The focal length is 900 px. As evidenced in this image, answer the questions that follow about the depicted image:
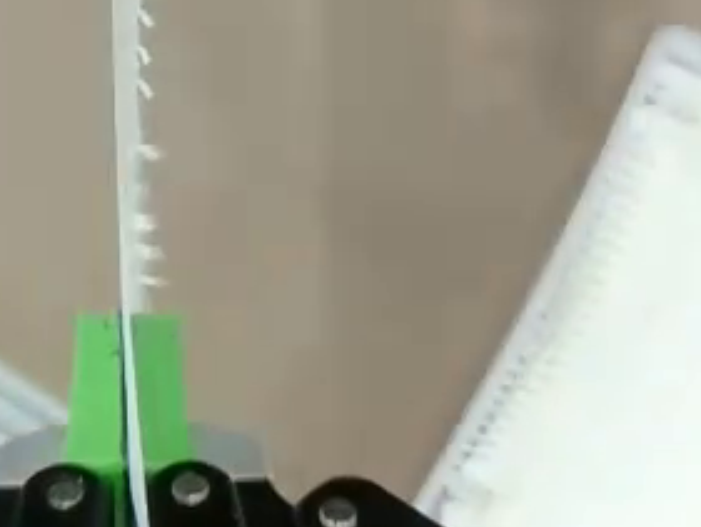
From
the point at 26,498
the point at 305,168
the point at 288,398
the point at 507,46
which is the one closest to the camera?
the point at 26,498

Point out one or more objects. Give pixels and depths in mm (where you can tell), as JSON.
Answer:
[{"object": "sheet", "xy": [135, 43]}, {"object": "basket", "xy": [537, 348], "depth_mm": 437}]

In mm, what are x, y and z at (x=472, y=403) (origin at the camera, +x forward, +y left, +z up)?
(459, -63, -72)

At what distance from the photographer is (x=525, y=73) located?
415 millimetres

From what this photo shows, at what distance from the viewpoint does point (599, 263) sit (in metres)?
0.42

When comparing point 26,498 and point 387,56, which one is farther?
point 387,56

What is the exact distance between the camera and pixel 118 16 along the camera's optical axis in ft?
1.43

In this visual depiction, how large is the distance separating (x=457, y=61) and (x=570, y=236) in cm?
9.8

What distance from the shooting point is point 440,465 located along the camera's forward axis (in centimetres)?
46.8

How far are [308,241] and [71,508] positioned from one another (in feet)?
1.16

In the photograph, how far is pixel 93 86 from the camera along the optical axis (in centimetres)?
45.3

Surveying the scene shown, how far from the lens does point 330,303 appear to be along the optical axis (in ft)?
1.51

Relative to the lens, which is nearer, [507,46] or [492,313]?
[507,46]

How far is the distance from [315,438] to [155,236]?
137 millimetres

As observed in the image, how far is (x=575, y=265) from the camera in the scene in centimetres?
42.3

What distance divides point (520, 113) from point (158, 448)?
33.4cm

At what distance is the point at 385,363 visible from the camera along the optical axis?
0.46 meters

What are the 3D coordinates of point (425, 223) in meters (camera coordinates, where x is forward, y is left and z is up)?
(0.441, -0.037, 0.019)
